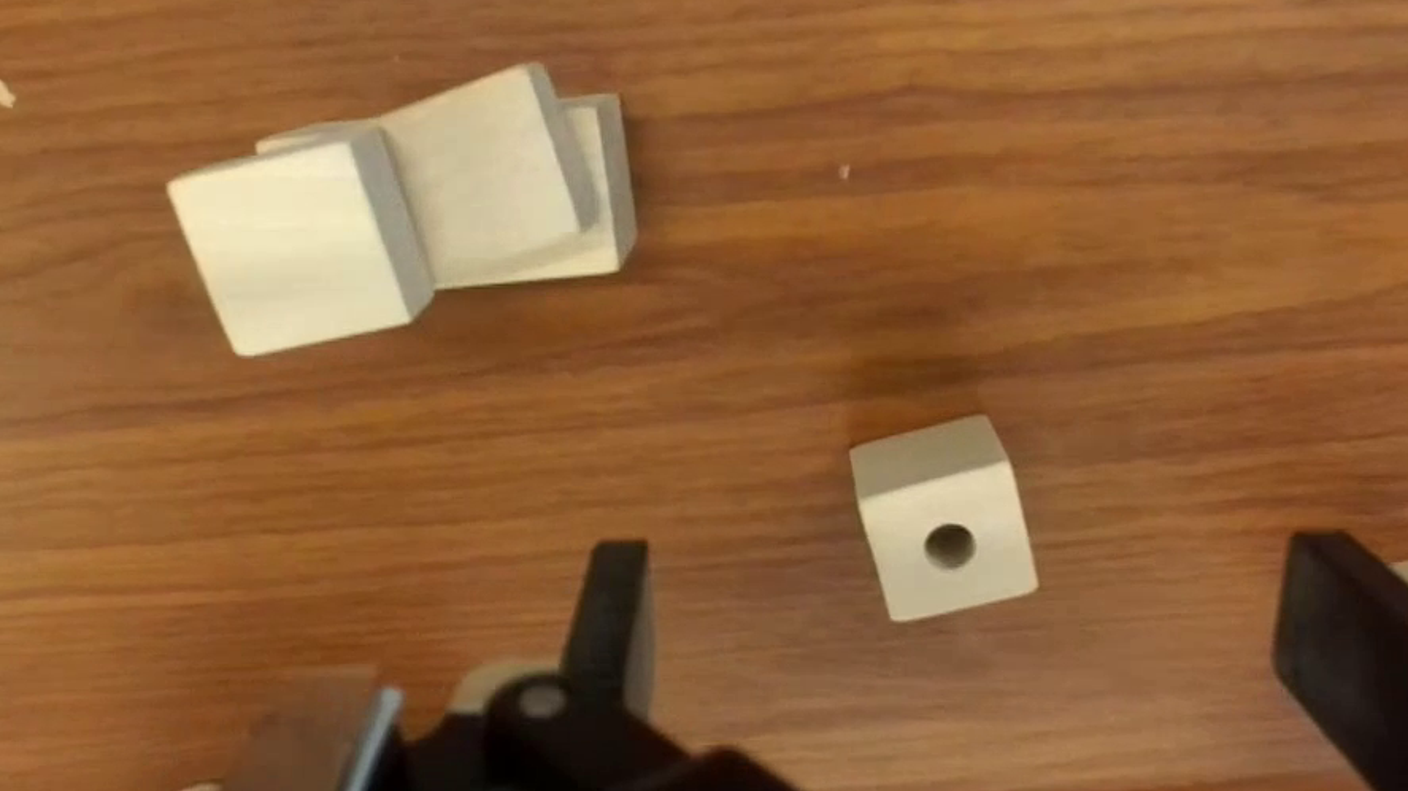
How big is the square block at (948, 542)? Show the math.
Physical size ≈ 3.8 cm
Opposite edges: (921, 429), (965, 608)
Size in the image = √((965 − 921)² + (608 − 429)²) = 184 px
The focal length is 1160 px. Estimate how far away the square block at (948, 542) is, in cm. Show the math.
Depth = focal length × physical size ÷ size in the image = 1160 × 3.8 ÷ 184 = 24.0 cm
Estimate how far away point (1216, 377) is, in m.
0.244
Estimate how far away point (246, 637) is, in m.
0.273
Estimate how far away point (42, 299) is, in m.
0.246
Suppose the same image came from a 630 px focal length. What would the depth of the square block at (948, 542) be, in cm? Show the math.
Depth = focal length × physical size ÷ size in the image = 630 × 3.8 ÷ 184 = 13.0 cm
